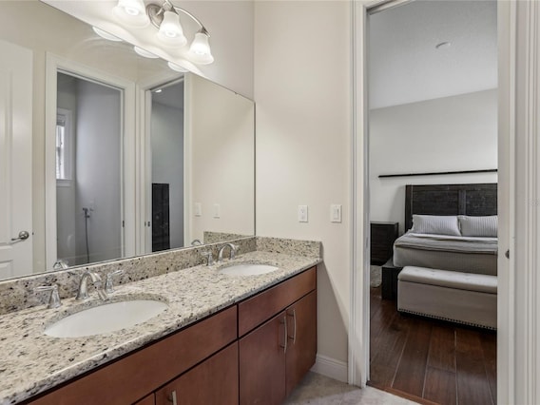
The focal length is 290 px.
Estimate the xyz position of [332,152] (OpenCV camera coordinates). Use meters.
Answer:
(0.40, -0.32, 1.90)

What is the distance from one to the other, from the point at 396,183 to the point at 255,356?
4.80 meters

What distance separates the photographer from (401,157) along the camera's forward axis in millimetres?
5313

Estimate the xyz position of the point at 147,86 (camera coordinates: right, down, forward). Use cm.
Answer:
(-65, -62, 150)

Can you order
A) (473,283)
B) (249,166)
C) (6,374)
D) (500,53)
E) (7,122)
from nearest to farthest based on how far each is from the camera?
1. (6,374)
2. (7,122)
3. (500,53)
4. (249,166)
5. (473,283)

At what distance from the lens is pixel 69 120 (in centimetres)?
116

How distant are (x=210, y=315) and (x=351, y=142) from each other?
4.30 feet

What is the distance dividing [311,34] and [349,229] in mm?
1329

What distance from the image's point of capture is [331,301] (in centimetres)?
191

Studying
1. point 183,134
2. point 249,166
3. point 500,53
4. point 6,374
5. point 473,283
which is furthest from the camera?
point 473,283

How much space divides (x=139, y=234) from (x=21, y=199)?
522 millimetres

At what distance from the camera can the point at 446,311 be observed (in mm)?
2710

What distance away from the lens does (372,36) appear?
9.81 ft

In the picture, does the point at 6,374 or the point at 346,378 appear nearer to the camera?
the point at 6,374

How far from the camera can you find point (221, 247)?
6.16ft

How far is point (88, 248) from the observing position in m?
1.24

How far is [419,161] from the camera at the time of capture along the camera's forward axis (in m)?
5.16

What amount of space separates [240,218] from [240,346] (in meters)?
1.02

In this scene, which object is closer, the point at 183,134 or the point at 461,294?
the point at 183,134

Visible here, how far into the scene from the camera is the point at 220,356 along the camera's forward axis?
1090mm

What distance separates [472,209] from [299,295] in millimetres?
4241

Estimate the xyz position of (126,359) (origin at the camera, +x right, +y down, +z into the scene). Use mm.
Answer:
(-388, 425, 766)

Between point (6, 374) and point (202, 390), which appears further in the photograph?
point (202, 390)
